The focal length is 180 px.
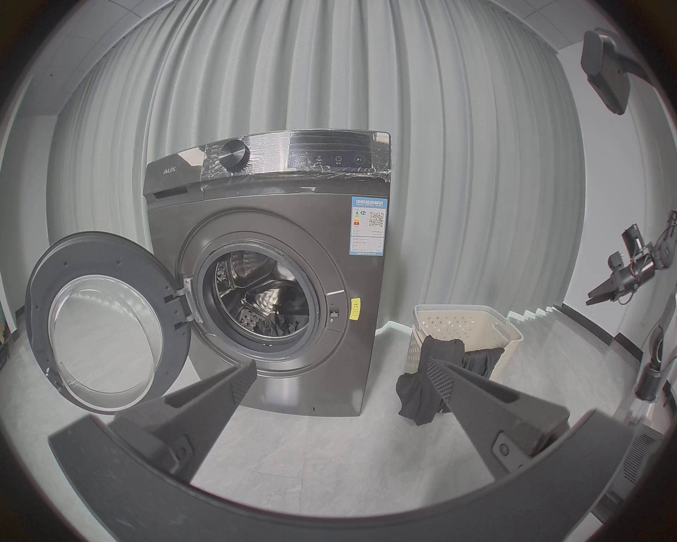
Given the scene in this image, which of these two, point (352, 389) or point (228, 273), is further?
point (228, 273)

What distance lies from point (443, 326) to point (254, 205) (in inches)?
32.17

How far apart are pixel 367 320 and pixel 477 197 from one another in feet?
3.368

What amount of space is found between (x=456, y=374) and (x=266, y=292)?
2.524 ft

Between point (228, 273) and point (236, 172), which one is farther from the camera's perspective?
point (228, 273)

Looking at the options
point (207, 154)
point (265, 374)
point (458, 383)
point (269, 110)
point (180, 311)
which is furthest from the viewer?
point (269, 110)

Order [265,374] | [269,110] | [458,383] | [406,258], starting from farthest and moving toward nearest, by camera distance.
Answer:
1. [406,258]
2. [269,110]
3. [265,374]
4. [458,383]

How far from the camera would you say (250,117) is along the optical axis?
72.1 cm

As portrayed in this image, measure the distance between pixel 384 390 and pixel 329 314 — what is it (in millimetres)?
541

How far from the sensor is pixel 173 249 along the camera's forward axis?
1.213ft

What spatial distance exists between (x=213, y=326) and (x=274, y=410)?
394 mm

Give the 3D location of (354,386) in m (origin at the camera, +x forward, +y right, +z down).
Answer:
(0.499, 0.052, 0.355)

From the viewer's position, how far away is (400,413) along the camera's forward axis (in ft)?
1.585

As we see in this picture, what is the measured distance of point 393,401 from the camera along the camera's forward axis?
634mm

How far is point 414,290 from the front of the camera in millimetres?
1029

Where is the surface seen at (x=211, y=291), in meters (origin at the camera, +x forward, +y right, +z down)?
(0.462, -0.361, 0.062)

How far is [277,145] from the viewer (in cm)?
29.9

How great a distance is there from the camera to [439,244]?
96.4 centimetres

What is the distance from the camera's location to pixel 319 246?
14.48 inches

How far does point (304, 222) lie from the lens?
347 millimetres

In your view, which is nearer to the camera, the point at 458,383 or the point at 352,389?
the point at 458,383

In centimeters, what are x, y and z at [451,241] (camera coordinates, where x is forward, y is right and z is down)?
(92.8, 64.2, -16.0)

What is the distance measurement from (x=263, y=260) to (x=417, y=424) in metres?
0.835
